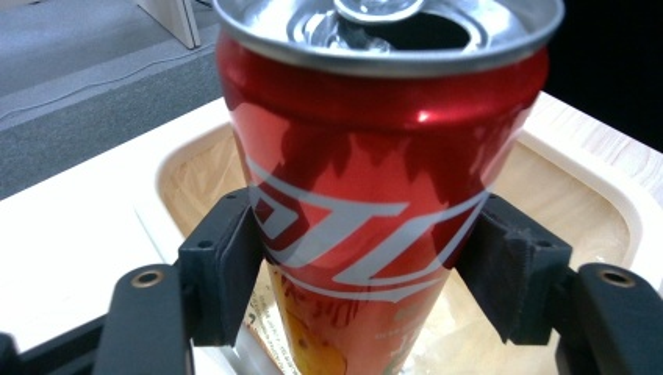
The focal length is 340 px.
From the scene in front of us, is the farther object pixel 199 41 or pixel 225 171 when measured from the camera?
pixel 199 41

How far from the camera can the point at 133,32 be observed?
1.590 metres

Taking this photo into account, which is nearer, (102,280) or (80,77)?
(102,280)

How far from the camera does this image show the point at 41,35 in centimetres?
152.5

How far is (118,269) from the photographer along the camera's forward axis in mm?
253

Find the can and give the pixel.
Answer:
(376, 194)

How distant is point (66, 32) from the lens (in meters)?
1.549

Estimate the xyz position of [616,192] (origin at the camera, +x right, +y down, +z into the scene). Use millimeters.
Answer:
(118, 2, 138)

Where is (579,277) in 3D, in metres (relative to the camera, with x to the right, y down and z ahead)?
(0.048, 0.017, 0.064)

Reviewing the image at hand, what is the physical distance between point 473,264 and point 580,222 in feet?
0.342

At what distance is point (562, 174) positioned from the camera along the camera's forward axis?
0.153 m

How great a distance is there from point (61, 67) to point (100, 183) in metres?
1.504

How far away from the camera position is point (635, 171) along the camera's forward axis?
1.144 feet

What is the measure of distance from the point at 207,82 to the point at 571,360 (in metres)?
1.517

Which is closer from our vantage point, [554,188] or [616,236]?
[616,236]

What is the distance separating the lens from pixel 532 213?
0.576ft

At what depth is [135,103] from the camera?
1.290m

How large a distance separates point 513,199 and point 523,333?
12.3 centimetres
